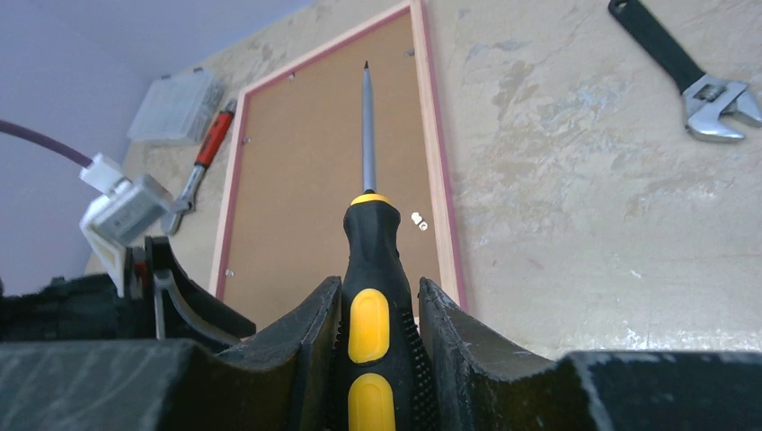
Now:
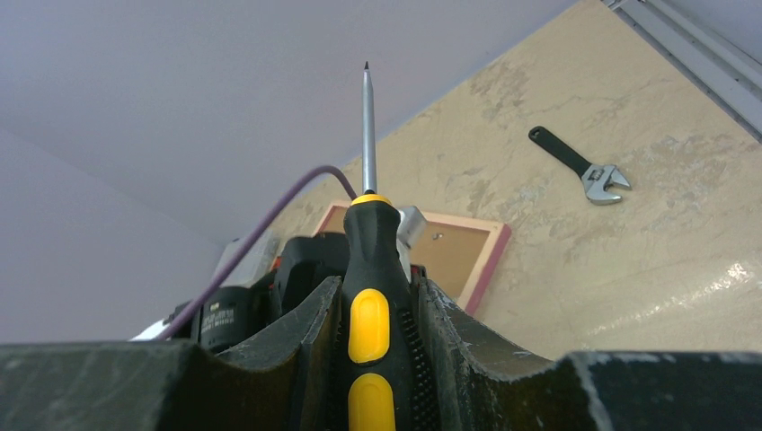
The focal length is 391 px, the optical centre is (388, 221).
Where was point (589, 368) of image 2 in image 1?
on the gripper
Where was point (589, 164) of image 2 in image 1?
[701, 74]
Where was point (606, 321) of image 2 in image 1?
[673, 311]
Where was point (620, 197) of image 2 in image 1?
[741, 137]
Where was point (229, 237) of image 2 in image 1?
[158, 71]
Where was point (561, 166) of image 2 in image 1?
[651, 66]
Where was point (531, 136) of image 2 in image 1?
[613, 7]
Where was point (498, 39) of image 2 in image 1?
out of view
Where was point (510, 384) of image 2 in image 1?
on the gripper
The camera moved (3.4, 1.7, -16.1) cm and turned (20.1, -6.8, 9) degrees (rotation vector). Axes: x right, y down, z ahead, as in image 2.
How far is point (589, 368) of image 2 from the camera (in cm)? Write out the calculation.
Match in image 1: it moves with the camera, so can't triangulate
Depth by eye: about 3.3 cm
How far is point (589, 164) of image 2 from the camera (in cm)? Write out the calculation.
Match in image 1: (701, 74)
Lens distortion: small
With the camera's turn undone = (701, 74) rotated by (-20.1, 6.8, -9) degrees = (734, 160)
Parallax in x = 734 - 589 = 145 px
Pixels from centre = 734 - 388 = 346 px
Depth = (focal length * move right - pixels from centre * move ahead) / parallax = (391 * 3.4 - 346 * (-16.1)) / 145 = (1329.4 - (-5570.6)) / 145 = 6900 / 145 = 47.6 cm
